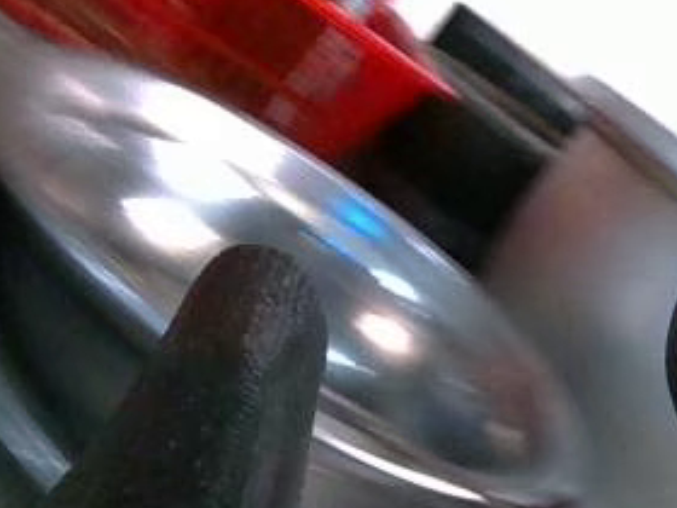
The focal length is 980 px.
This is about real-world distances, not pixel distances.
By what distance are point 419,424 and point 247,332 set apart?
17.2 centimetres

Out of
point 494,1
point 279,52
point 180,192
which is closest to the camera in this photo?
point 180,192

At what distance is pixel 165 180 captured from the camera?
0.243m

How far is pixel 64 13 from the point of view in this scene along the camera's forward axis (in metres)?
0.406

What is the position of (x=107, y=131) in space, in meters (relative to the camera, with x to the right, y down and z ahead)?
(-0.053, -0.028, 0.229)

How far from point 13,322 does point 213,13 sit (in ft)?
0.816

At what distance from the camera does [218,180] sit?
0.846 ft

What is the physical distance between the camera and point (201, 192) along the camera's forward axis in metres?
0.252

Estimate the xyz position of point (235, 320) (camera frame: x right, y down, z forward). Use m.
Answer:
(-0.009, 0.006, 0.088)

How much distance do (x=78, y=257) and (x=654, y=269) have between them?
0.212 m

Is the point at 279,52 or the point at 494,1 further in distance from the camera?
the point at 494,1

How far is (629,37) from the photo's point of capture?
66.4 centimetres

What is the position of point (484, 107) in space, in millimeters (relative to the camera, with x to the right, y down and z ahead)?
(78, -79, 519)

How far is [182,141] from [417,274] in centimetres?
7.9

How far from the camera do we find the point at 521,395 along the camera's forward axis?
26.0 cm

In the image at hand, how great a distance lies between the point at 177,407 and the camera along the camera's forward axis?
0.238 feet

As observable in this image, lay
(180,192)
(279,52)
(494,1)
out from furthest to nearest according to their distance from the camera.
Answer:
(494,1) > (279,52) > (180,192)

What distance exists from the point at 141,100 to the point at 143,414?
0.605 ft

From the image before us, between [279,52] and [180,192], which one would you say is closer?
[180,192]

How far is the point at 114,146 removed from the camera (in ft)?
0.757

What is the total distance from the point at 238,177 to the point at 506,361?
89 millimetres

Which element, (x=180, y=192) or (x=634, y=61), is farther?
(x=634, y=61)

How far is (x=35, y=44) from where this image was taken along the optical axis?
39.7 centimetres
